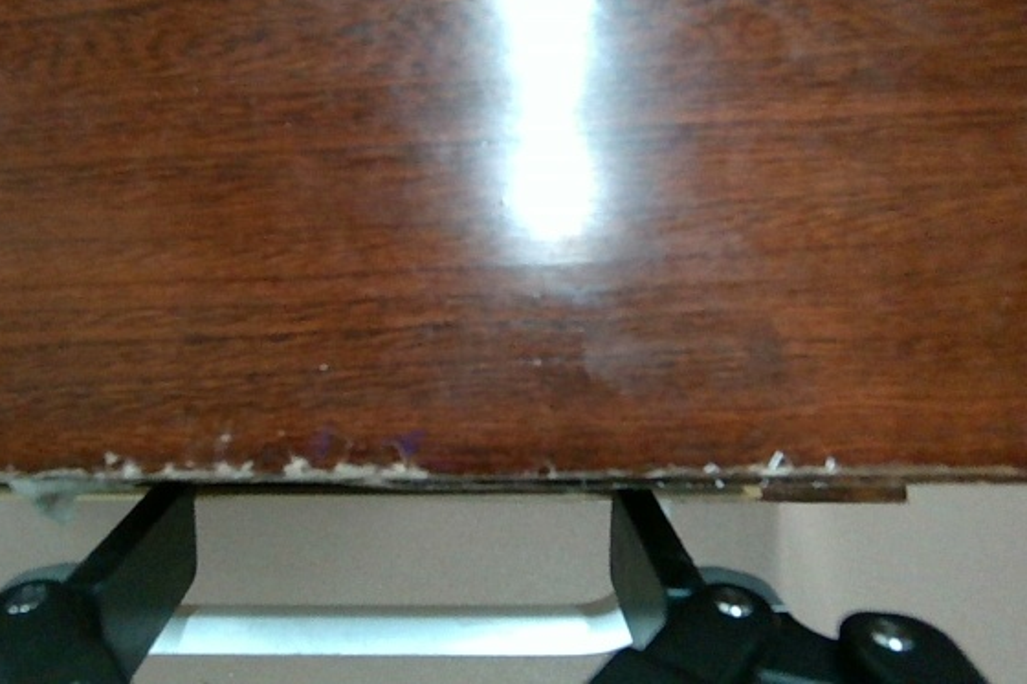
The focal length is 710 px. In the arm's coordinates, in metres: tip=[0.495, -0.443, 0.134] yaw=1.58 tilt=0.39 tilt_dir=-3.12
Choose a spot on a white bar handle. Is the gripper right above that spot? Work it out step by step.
White bar handle: at (386, 629)
Going straight down, the gripper lands at: (427, 500)
Gap right in the image: about -0.002 m
Gap up in the image: about -0.022 m
Image right, in the arm's axes = (cos(yaw), sin(yaw)) = (cos(1.58), sin(1.58)) = (-0.009, 1.000)
Image up, in the arm's axes = (-sin(yaw), cos(yaw)) = (-1.000, -0.009)
Move = gap right * image right + gap up * image up = -0.002 * (-0.009, 1.000) + (-0.022) * (-1.000, -0.009) = (0.022, -0.002) m
New position = tip + move = (0.495, -0.443) + (0.022, -0.002) = (0.517, -0.445) m
Length of the move = sqrt(0.022^2 + (-0.002)^2) = 0.022 m
Lined up (within 0.02 m)? 0.022 >= 0.02, so no
